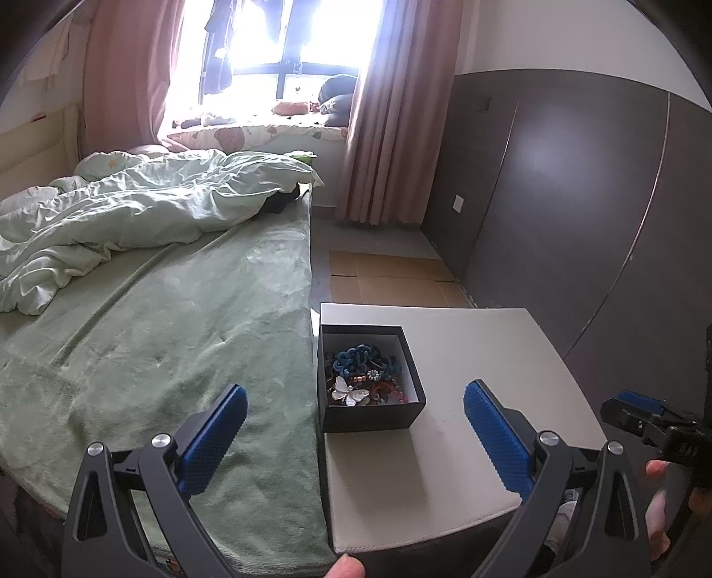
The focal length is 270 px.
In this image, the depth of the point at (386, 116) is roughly 1.31 metres.
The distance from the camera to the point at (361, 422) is 0.27 metres.
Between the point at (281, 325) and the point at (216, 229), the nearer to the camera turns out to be the point at (281, 325).
